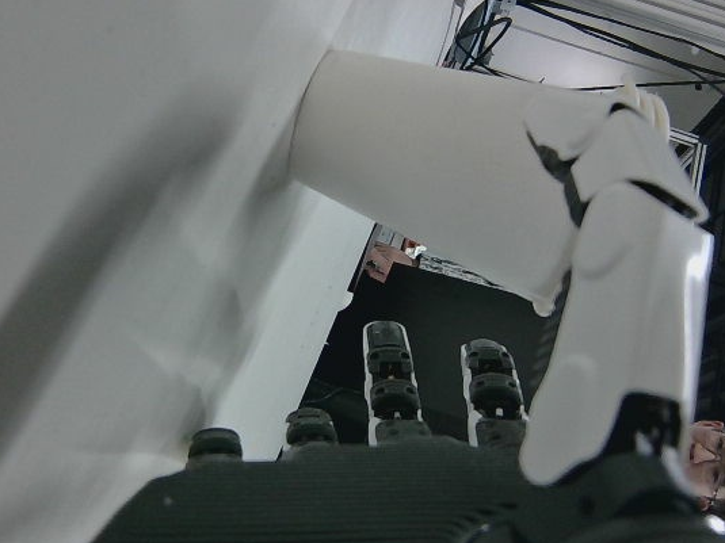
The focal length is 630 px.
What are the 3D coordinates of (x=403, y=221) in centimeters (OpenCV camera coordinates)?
(1.5, -1.8, 23.1)

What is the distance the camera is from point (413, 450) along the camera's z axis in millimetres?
99

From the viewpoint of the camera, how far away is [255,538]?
8.4 cm

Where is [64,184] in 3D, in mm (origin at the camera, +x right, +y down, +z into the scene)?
(-52, -15, 108)

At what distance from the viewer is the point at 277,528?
85 millimetres

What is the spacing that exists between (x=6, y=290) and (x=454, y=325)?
30.51 inches

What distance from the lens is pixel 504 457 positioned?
0.316ft

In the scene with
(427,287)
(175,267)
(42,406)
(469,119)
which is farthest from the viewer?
(427,287)

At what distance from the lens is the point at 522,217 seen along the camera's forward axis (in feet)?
0.651

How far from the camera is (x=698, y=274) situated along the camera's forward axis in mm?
97

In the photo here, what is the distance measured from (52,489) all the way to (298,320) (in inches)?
9.90

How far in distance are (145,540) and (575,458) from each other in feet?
0.194

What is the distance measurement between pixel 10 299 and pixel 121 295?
0.132 feet

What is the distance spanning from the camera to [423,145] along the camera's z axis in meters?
0.211

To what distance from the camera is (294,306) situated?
37.1 cm

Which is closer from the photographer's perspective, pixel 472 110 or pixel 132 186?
pixel 132 186

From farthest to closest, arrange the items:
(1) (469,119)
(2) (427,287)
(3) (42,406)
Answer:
(2) (427,287)
(1) (469,119)
(3) (42,406)

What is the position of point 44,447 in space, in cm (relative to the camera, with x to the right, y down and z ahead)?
(-7.0, 3.9, 13.7)

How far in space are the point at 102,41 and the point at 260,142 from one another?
9.7 centimetres

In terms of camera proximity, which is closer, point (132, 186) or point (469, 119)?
point (132, 186)

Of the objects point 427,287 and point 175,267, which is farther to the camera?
point 427,287

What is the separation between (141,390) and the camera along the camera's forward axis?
0.181 m

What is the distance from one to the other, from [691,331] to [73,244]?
0.348 ft
